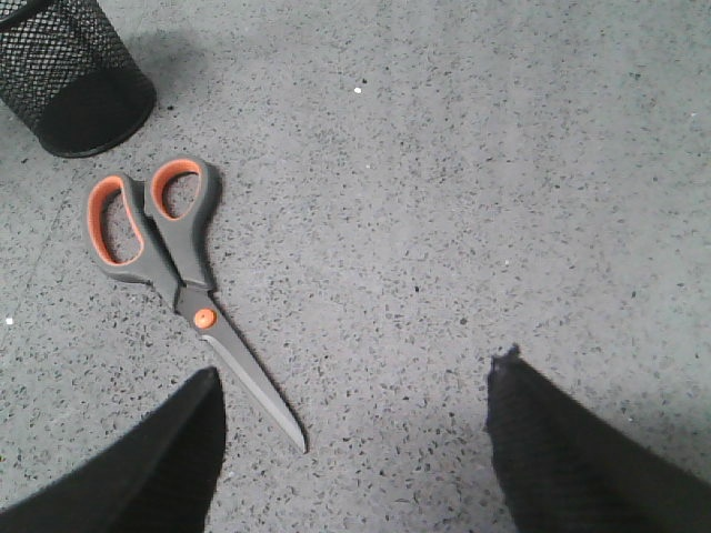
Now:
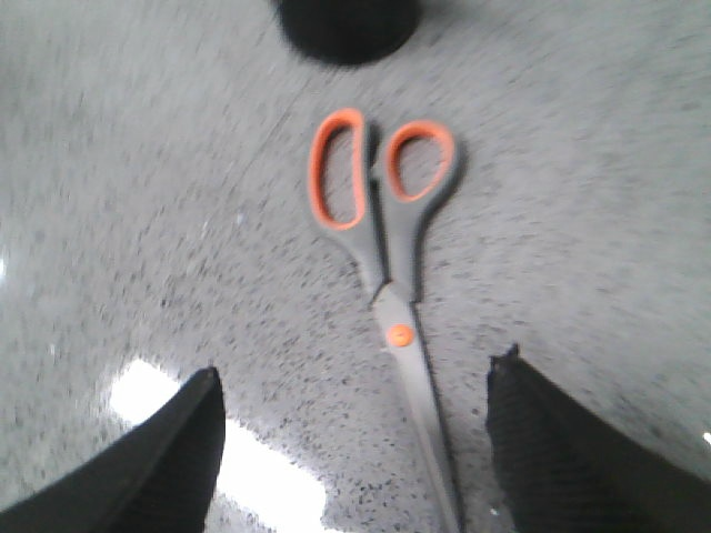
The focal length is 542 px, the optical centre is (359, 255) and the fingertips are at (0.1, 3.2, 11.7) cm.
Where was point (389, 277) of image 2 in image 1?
[182, 280]
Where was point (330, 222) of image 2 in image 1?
[119, 263]
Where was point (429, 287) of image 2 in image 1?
[221, 276]
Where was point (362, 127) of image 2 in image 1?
[126, 182]
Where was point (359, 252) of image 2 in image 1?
[150, 273]
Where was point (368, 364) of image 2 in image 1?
[189, 358]
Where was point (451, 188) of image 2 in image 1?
[215, 199]
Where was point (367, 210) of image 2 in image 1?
[147, 238]
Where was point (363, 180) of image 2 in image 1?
[137, 218]
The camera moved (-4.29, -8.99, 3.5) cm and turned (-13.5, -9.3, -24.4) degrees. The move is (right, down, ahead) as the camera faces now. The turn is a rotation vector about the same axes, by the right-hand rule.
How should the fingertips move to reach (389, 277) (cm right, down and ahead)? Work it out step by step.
Match in image 1: (182, 280)
Lens distortion: small
Without the rotation = (182, 280) rotated by (13.5, 9.3, 24.4) degrees = (301, 99)
Shift in y = 99 - 277 = -178 px
Pixels from centre = 99 - 255 = -156 px
Depth = (focal length * move down - pixels from centre * move ahead) / shift = (542 * (-8.99) - (-156) * 3.5) / (-178) = (-4872.58 - (-546)) / (-178) = -4326.58 / (-178) = 24.3 cm
Right of the camera = (x - centre x) * depth / focal length = (389 - 359) * 24.3 / 542 = 1.3 cm
Down from the camera = (y - centre y) * depth / focal length = (277 - 255) * 24.3 / 542 = 1.0 cm
Offset = (right, down, depth) - fingertips = (1.3, 1.0, 24.3) - (0.1, 3.2, 11.7) = (1.2, -2.2, 12.6) cm
Is that point where the fingertips would close? no
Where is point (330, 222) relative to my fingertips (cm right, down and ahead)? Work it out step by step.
Match in image 1: (119, 263)
Lens distortion: small
Without the rotation = (119, 263) rotated by (13.5, 9.3, 24.4) degrees = (252, 58)
Shift in y = 58 - 222 = -164 px
Pixels from centre = 58 - 255 = -197 px
Depth = (focal length * move down - pixels from centre * move ahead) / shift = (542 * (-8.99) - (-197) * 3.5) / (-164) = (-4872.58 - (-689.5)) / (-164) = -4183.08 / (-164) = 25.5 cm
Right of the camera = (x - centre x) * depth / focal length = (330 - 359) * 25.5 / 542 = -1.4 cm
Down from the camera = (y - centre y) * depth / focal length = (222 - 255) * 25.5 / 542 = -1.6 cm
Offset = (right, down, depth) - fingertips = (-1.4, -1.6, 25.5) - (0.1, 3.2, 11.7) = (-1.5, -4.8, 13.8) cm
Is that point where the fingertips would close? no
